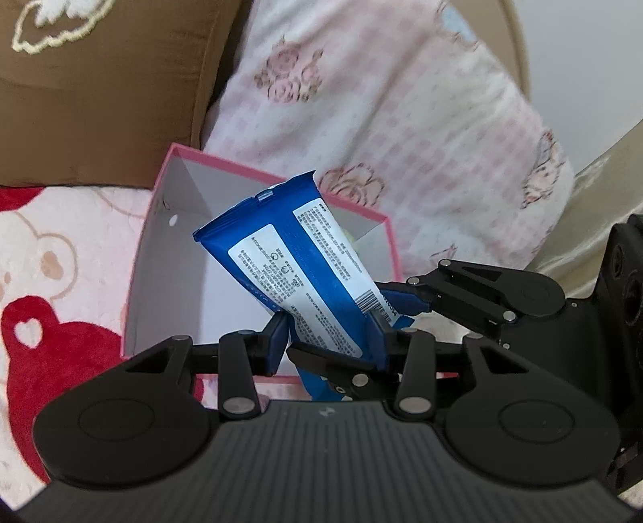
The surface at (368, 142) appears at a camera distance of 0.34 metres.
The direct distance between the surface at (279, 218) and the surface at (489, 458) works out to 0.13 metres.
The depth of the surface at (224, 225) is 0.13 metres.
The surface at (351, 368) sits 0.11 metres from the camera.
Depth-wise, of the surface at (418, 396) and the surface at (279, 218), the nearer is the surface at (418, 396).
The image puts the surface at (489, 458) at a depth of 0.04 metres.
